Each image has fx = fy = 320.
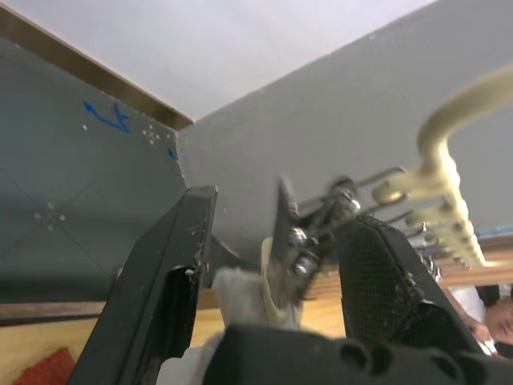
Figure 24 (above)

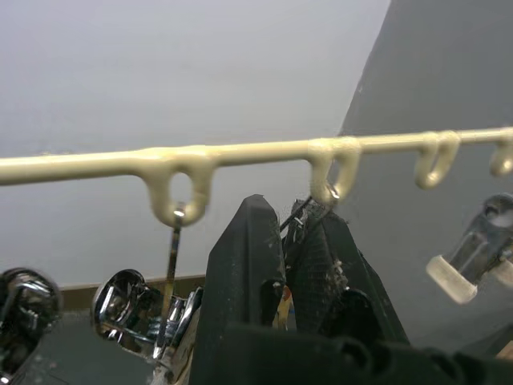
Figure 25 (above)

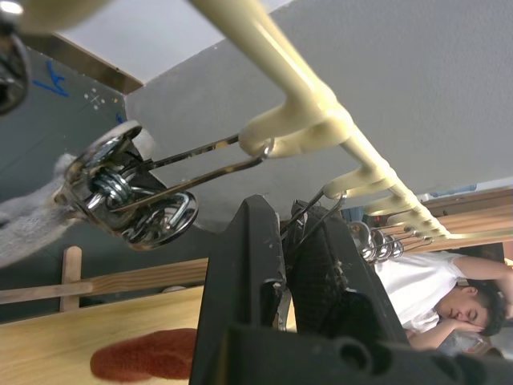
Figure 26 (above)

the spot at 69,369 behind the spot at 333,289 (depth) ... 15.8 cm
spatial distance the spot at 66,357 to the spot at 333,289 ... 24.6 cm
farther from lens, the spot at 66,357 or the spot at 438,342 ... the spot at 438,342
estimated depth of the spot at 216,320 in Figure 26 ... 6.2 cm
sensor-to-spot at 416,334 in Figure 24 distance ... 6.3 cm
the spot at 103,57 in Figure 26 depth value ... 92.2 cm
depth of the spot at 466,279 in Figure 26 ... 98.7 cm
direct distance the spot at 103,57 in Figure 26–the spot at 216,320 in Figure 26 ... 106.1 cm
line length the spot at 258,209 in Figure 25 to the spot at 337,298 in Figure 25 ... 3.0 cm
